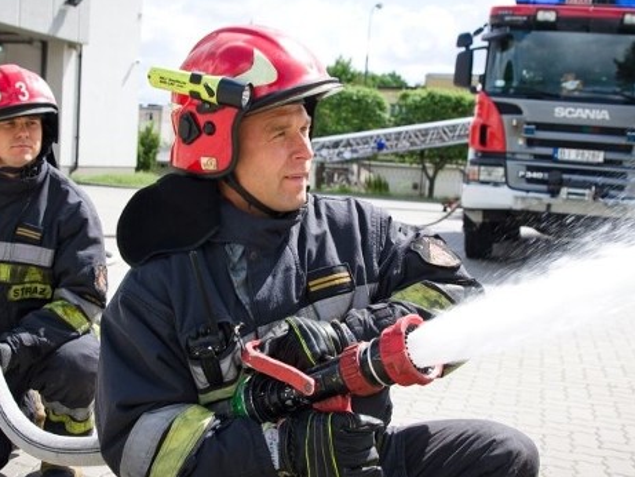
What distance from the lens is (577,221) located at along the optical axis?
11.4 meters

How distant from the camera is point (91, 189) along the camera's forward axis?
75.2 ft

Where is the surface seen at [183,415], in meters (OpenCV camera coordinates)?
(-0.32, 0.43, 2.07)

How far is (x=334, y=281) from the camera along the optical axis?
239 cm

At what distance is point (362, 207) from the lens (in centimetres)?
262

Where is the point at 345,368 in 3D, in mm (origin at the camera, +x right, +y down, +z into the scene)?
(65, 308, 2028)

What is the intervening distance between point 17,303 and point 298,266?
196 cm

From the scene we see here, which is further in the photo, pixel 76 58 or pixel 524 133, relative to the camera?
pixel 76 58

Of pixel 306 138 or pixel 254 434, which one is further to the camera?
pixel 306 138

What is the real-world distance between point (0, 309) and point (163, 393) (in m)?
2.00

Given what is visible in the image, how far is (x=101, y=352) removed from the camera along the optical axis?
7.31ft

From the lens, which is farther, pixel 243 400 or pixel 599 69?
pixel 599 69

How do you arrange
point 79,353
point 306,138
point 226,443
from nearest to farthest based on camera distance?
point 226,443 → point 306,138 → point 79,353

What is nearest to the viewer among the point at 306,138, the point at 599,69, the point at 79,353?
the point at 306,138

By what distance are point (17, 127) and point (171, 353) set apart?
2.19 metres

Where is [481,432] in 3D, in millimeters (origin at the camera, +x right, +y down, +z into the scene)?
(444, 525, 2336)

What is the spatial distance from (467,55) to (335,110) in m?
28.7

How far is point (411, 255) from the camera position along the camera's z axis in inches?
100

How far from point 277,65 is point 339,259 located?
575mm

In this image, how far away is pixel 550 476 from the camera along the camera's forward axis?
13.7 feet

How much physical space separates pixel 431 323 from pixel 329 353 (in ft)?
0.90

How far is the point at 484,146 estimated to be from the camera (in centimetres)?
1119

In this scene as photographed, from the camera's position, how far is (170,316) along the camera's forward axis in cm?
217
